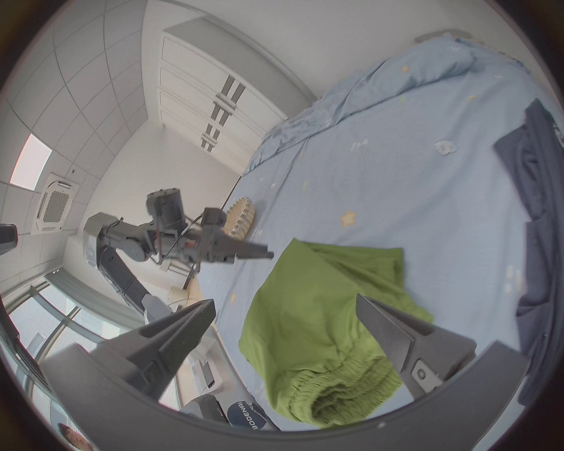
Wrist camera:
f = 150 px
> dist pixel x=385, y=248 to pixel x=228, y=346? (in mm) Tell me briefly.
Around 469 millimetres, point to point.
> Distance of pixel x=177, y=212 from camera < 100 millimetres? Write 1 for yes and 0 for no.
0
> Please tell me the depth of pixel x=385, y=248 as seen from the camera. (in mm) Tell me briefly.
About 204 millimetres from the camera.
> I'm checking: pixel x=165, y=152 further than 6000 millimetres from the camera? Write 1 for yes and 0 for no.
0
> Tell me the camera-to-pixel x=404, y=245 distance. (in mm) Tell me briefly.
It's 184 millimetres away.
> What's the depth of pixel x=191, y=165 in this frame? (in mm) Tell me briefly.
It's about 2898 millimetres away.
